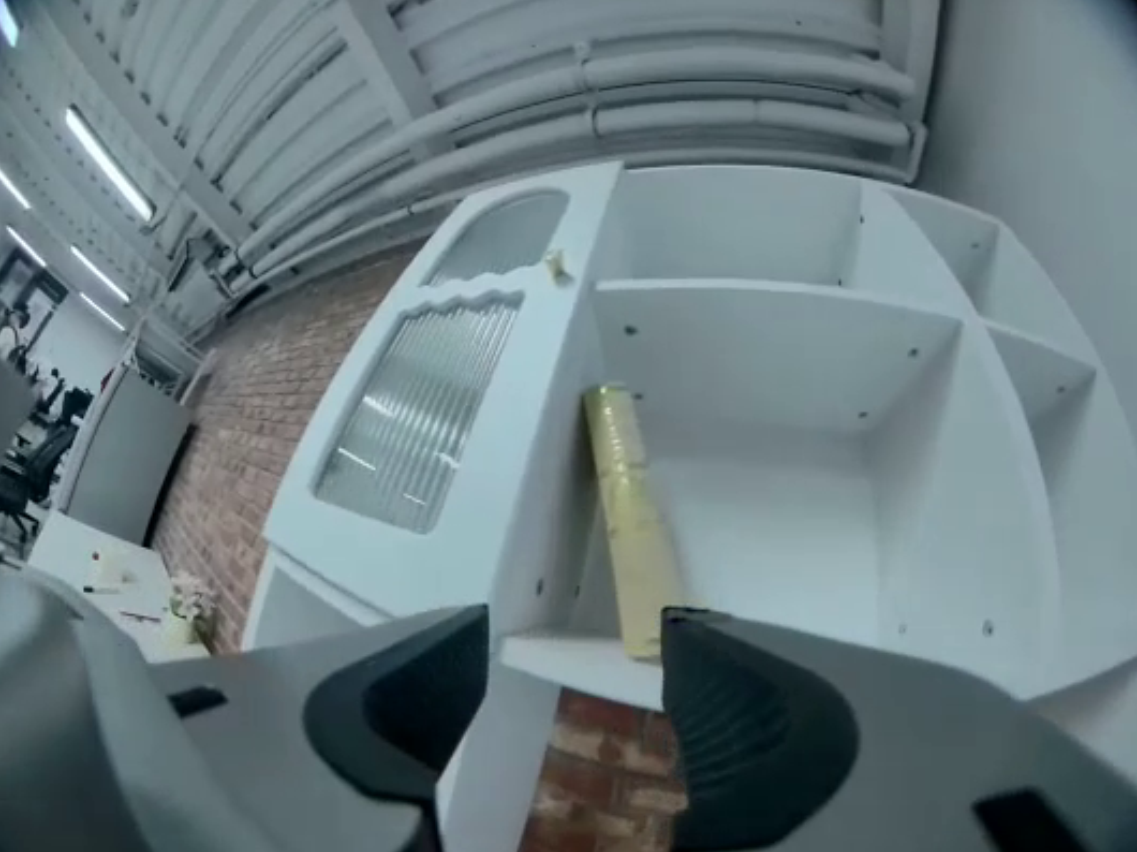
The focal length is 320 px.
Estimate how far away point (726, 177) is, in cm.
38.0
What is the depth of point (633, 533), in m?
0.233
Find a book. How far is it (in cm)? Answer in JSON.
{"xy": [625, 520], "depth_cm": 23.8}
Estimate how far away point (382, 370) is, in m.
0.330
